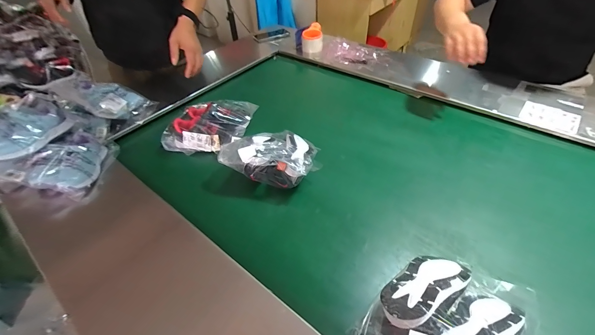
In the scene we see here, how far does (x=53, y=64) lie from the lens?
1074 millimetres

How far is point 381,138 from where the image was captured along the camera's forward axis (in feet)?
2.60

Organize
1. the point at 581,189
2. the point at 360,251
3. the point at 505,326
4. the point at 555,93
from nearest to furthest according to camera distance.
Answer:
the point at 505,326, the point at 360,251, the point at 581,189, the point at 555,93

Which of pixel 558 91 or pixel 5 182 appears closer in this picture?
pixel 5 182

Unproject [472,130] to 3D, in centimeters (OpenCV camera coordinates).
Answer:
(48.8, -10.2, 78.1)

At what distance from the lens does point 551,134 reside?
30.25 inches

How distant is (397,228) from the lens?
588mm

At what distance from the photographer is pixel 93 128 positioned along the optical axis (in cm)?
79.3

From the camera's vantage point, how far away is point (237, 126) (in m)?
0.84

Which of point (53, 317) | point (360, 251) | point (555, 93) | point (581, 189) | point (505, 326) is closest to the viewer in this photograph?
point (505, 326)

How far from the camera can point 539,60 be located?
96.7cm

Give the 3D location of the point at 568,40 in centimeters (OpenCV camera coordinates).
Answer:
(87.6, -41.0, 90.7)

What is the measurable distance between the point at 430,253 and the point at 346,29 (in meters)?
1.77

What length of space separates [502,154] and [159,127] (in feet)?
3.18

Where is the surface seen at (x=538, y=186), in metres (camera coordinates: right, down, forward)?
(0.564, 0.044, 0.658)

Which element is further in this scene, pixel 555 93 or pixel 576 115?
pixel 555 93

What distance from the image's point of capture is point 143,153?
2.621 ft

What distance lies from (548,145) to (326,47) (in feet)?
2.75

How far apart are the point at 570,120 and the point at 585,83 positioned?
0.38 m

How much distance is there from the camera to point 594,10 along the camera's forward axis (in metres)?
0.84

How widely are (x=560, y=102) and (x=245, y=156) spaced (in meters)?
0.92

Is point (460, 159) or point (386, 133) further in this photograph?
point (386, 133)

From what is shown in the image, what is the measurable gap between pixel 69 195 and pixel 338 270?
66.7 cm
